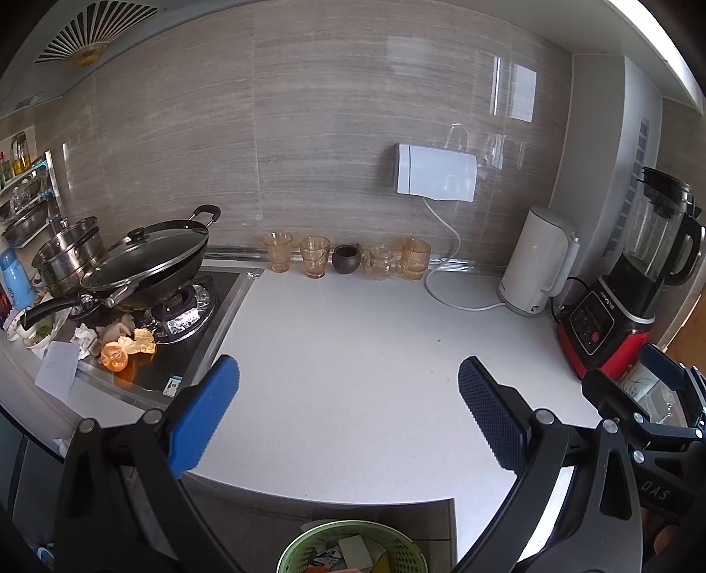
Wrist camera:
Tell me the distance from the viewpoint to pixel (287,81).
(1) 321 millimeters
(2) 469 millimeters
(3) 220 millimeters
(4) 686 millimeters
2
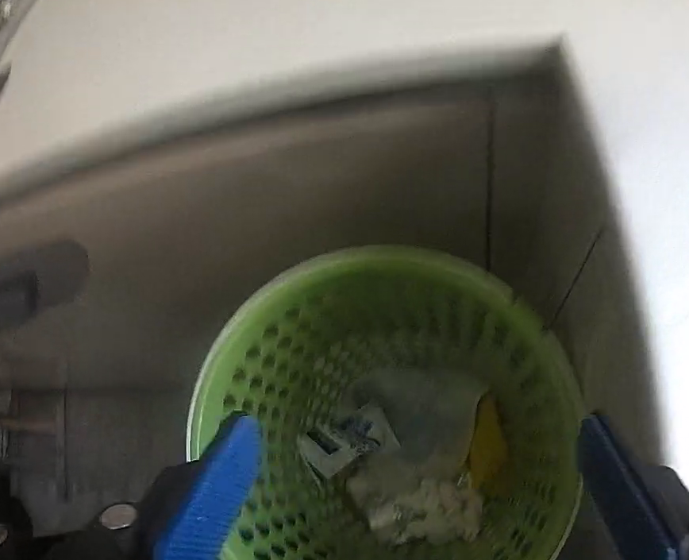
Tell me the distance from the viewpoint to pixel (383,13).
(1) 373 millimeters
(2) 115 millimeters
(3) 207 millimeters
3
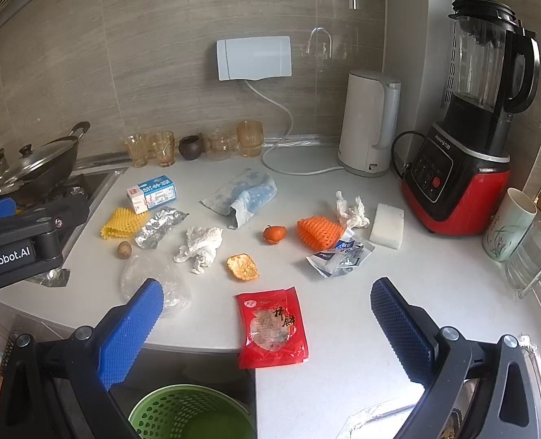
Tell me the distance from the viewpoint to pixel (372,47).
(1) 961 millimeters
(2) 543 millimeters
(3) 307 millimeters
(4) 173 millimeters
2
